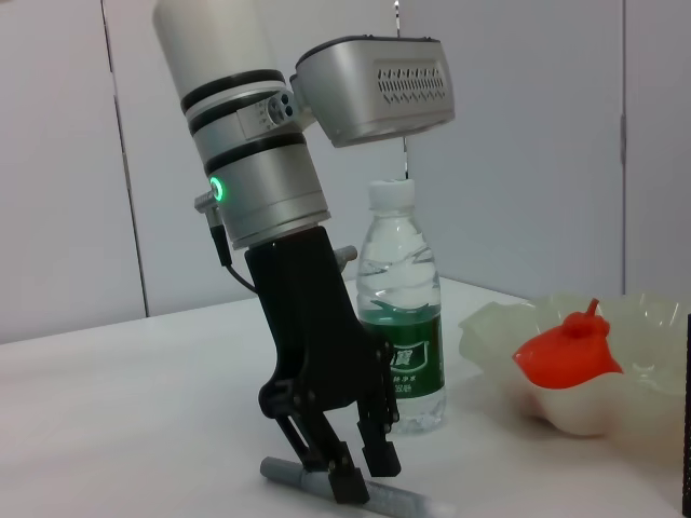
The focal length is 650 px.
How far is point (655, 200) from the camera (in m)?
0.629
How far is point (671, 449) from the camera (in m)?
0.427
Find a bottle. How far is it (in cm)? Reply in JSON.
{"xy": [400, 296], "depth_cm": 45.0}
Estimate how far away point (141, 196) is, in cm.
86.2
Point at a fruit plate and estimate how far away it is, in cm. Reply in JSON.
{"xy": [637, 404], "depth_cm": 39.6}
